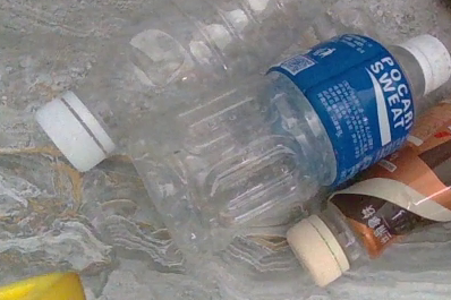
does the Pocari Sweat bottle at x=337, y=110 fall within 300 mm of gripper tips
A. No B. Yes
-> B.
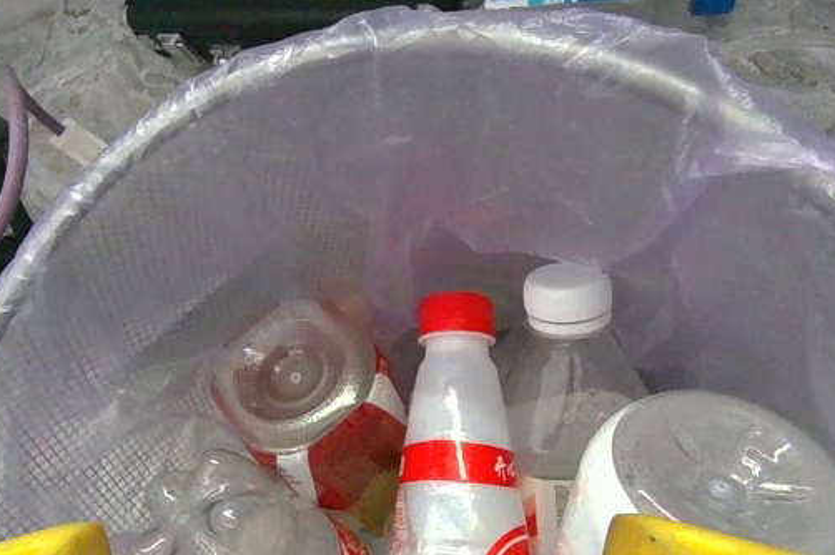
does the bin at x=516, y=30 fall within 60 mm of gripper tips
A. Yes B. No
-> B.
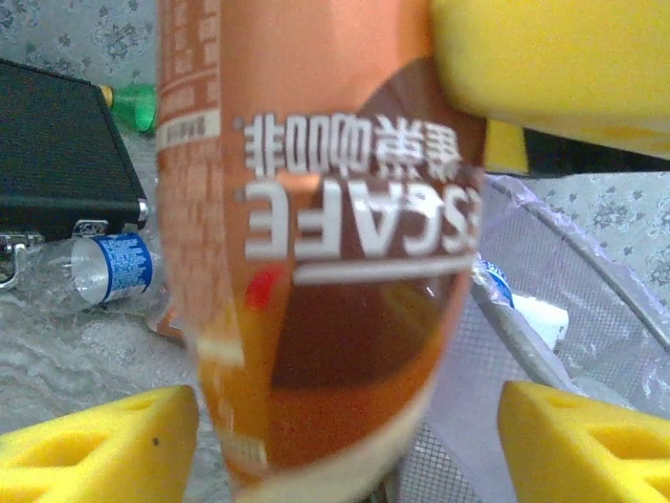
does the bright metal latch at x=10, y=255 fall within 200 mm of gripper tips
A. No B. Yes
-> A.
